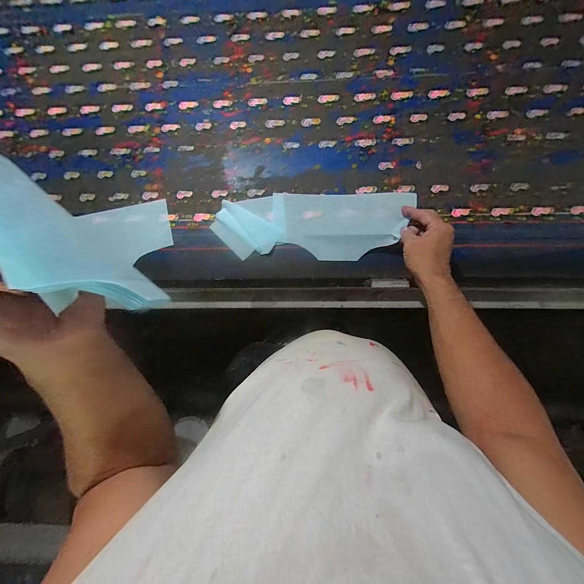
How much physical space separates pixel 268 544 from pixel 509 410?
32.9 cm

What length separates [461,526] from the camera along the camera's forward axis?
18.4 cm

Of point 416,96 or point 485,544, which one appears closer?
point 485,544

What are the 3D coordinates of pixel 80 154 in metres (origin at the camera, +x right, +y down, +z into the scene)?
(-0.476, -0.309, 0.590)

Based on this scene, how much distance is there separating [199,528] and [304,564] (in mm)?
76

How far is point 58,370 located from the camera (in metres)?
0.229

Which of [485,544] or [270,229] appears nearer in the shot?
[485,544]

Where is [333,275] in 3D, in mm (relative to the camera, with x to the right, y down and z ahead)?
(88, -35, 553)

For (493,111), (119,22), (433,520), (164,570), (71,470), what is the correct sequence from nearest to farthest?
(164,570) < (433,520) < (71,470) < (493,111) < (119,22)

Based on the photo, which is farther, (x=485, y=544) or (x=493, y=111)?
(x=493, y=111)

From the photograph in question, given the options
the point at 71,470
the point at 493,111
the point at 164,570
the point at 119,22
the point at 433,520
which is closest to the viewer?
the point at 164,570

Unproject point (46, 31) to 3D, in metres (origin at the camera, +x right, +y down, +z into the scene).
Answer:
(-0.586, -0.621, 0.624)

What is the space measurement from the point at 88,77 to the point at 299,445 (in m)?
0.869

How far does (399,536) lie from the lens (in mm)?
177

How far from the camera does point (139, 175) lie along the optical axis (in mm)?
575

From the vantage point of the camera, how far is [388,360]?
377mm

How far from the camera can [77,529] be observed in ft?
0.777

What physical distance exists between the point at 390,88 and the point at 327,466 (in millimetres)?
699

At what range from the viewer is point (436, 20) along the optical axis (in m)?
0.565

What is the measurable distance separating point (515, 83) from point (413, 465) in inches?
29.58

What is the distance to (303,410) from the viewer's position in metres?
0.275

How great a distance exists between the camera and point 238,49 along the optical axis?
23.10 inches

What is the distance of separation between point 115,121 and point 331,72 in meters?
0.492
